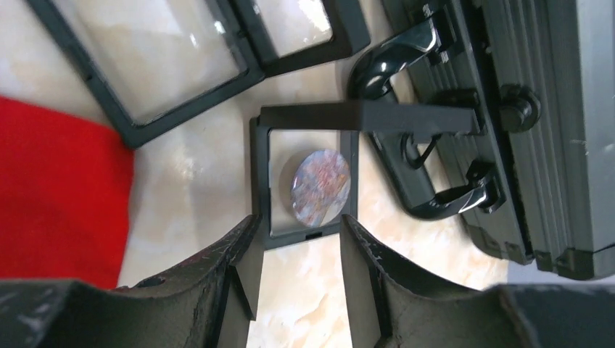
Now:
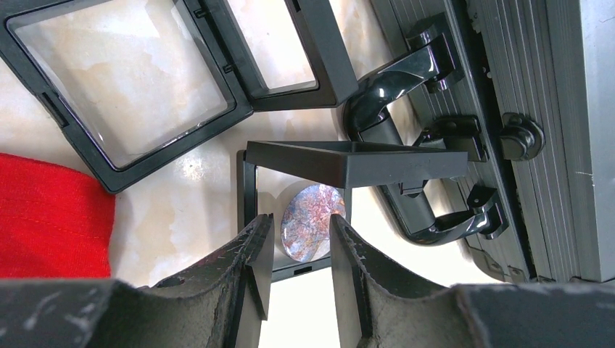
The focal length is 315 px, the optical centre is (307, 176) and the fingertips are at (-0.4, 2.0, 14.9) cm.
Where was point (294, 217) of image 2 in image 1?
[303, 182]
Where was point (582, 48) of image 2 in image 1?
[576, 16]
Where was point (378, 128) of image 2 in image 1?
[382, 99]
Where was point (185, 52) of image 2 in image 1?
[200, 18]
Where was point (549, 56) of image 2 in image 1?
[546, 26]
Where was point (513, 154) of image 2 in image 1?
[511, 125]
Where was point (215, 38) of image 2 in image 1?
[229, 3]
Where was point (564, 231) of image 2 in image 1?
[559, 202]
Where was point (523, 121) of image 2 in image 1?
[521, 92]
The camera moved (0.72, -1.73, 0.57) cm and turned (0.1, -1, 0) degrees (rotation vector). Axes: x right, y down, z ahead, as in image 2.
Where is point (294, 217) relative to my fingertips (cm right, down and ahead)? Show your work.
In image 1: (303, 182)
Lens distortion: small
Without the rotation = (303, 182) rotated by (-0.1, 1, 0) degrees = (308, 183)
Shift in y = 183 − 217 = -34 px
Pixels from centre = 183 − 176 = 7 px
Depth = (focal length × move down − pixels from centre × move ahead) ÷ shift = (315 × (-1.73) − 7 × 0.57) ÷ (-34) = (-544.95 − 3.99) ÷ (-34) = -548.94 ÷ (-34) = 16.1 cm
Right of the camera = (x − centre x) × depth ÷ focal length = (294 − 307) × 16.1 ÷ 315 = -0.7 cm
Down from the camera = (y − centre y) × depth ÷ focal length = (217 − 176) × 16.1 ÷ 315 = 2.1 cm
Offset = (right, down, depth) − fingertips = (-0.7, 2.1, 16.1) − (-0.4, 2.0, 14.9) = (-0.3, 0.1, 1.2) cm
Between the fingers? maybe
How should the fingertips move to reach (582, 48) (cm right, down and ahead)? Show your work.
In image 1: (576, 16)
Lens distortion: small
Without the rotation = (576, 16) rotated by (-0.1, 1, 0) degrees = (585, 14)
Shift in y = 14 − 48 = -34 px
Pixels from centre = 14 − 176 = -162 px
Depth = (focal length × move down − pixels from centre × move ahead) ÷ shift = (315 × (-1.73) − (-162) × 0.57) ÷ (-34) = (-544.95 − (-92.34)) ÷ (-34) = -452.61 ÷ (-34) = 13.3 cm
Right of the camera ≈ 11.8 cm
Down from the camera ≈ -5.5 cm
Offset = (right, down, depth) − fingertips = (11.8, -5.5, 13.3) − (-0.4, 2.0, 14.9) = (12.2, -7.5, -1.6) cm
Between the fingers? no
